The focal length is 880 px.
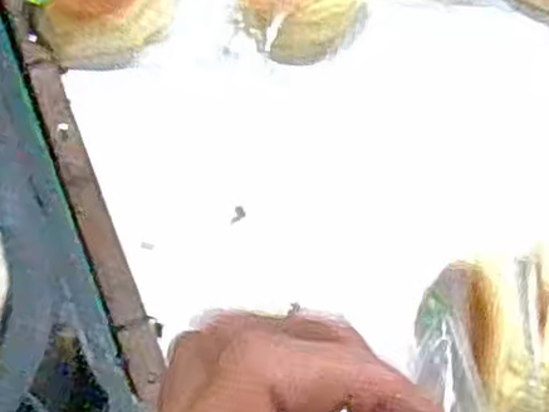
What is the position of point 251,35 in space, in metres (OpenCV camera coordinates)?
(-0.015, -0.117, 0.607)

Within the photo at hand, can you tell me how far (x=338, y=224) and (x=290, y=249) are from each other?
34 mm

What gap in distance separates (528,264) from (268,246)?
0.164 metres

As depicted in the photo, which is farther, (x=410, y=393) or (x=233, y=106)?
(x=233, y=106)

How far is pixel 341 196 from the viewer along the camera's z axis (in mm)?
547

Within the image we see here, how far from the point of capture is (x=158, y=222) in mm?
535

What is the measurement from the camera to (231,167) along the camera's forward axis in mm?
560

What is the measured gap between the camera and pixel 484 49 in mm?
602

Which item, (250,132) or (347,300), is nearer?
(347,300)

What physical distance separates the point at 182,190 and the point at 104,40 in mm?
127

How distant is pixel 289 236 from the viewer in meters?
0.530

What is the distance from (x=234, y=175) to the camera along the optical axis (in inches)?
21.89

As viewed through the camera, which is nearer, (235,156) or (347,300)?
(347,300)

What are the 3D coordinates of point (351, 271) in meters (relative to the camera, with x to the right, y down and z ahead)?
(0.045, 0.039, 0.515)

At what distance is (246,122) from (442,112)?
13.0cm

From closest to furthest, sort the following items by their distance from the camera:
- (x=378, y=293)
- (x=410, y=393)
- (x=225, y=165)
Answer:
(x=410, y=393)
(x=378, y=293)
(x=225, y=165)

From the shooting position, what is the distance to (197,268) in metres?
0.516

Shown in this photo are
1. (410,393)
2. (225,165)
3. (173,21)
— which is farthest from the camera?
(173,21)

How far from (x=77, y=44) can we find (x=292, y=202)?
185 millimetres

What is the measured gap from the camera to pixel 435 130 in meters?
0.575

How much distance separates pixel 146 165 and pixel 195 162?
1.21 inches

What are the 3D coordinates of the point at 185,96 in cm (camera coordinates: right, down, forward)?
(-5.9, -7.3, 59.2)

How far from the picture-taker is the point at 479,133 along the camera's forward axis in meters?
0.571
